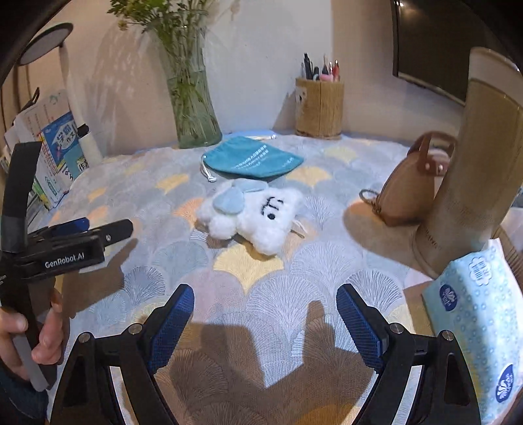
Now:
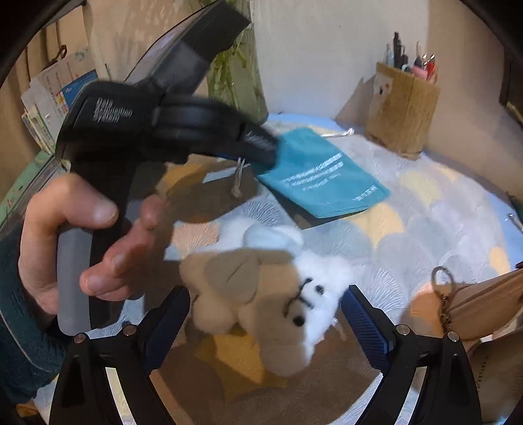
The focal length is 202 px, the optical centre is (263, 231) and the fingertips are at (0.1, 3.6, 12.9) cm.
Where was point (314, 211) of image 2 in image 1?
[258, 176]
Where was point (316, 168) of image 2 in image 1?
[251, 157]
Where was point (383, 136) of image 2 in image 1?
[308, 129]
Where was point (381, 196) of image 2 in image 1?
[298, 162]
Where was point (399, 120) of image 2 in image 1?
[316, 115]
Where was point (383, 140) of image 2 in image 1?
[309, 132]
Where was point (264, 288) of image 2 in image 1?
[248, 203]
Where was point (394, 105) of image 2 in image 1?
[311, 105]
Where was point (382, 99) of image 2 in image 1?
[302, 104]
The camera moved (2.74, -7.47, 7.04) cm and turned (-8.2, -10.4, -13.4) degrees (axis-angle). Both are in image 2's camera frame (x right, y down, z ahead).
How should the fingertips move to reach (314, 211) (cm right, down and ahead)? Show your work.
Match in image 1: (258, 176)
Lens distortion: small
Corrected for the turn = (258, 176) rotated by (8.2, 10.4, 13.4) degrees = (313, 147)
Shift in y = 147 − 211 = -64 px
Pixels from centre = 147 − 231 = -84 px
Depth = (focal length × move down − pixels from centre × move ahead) ÷ shift = (202 × (-7.47) − (-84) × 7.04) ÷ (-64) = (-1508.94 − (-591.36)) ÷ (-64) = -917.58 ÷ (-64) = 14.3 cm
Right of the camera ≈ 3.8 cm
Down from the camera ≈ -1.5 cm
From the fingertips = (right, down, depth) − fingertips = (3.8, -1.5, 14.3) − (0.1, 3.6, 12.9) = (3.7, -5.1, 1.4) cm
Between the fingers? no
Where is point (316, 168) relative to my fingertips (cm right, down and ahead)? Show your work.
Match in image 1: (251, 157)
Lens distortion: small
Corrected for the turn = (251, 157) rotated by (8.2, 10.4, 13.4) degrees = (311, 125)
Shift in y = 125 − 168 = -43 px
Pixels from centre = 125 − 231 = -106 px
Depth = (focal length × move down − pixels from centre × move ahead) ÷ shift = (202 × (-7.47) − (-106) × 7.04) ÷ (-43) = (-1508.94 − (-746.24)) ÷ (-43) = -762.7 ÷ (-43) = 17.7 cm
Right of the camera ≈ 5.0 cm
Down from the camera ≈ -5.9 cm
From the fingertips = (right, down, depth) − fingertips = (5.0, -5.9, 17.7) − (0.1, 3.6, 12.9) = (4.9, -9.5, 4.8) cm
Between the fingers? no
